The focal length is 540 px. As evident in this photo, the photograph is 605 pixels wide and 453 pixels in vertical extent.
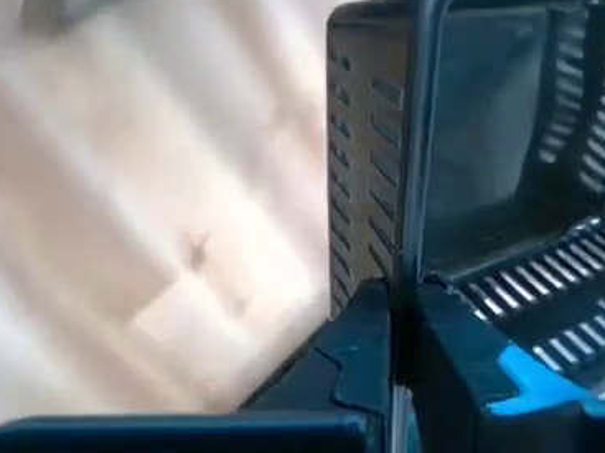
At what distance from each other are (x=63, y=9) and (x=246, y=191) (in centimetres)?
12.8

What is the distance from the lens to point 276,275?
329 millimetres

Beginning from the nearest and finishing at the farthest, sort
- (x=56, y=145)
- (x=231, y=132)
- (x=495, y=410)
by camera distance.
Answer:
1. (x=495, y=410)
2. (x=56, y=145)
3. (x=231, y=132)

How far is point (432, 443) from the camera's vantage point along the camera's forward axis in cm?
7.8

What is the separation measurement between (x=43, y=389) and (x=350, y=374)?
258 millimetres

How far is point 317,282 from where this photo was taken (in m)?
0.342

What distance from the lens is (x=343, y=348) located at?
74 mm

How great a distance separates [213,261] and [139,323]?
0.051m

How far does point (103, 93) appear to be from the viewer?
0.871 ft

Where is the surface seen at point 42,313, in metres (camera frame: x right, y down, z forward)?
(-0.126, 0.042, 0.270)

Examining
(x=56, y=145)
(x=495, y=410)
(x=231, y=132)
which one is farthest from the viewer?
(x=231, y=132)

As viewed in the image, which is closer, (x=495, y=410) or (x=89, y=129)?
(x=495, y=410)

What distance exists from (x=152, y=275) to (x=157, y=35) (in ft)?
0.410

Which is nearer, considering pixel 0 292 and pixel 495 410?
pixel 495 410

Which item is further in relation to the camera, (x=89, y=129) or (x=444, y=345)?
(x=89, y=129)

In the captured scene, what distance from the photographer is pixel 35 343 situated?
0.890 feet

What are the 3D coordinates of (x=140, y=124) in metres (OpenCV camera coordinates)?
(-0.082, -0.052, 0.277)

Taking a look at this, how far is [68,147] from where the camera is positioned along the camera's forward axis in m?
0.262

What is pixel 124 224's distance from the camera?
28.2 centimetres

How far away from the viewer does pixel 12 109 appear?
24.8 centimetres

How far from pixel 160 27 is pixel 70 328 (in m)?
0.158

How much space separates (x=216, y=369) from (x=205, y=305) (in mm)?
40

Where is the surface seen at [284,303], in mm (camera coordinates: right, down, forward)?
(-10, 48, 334)
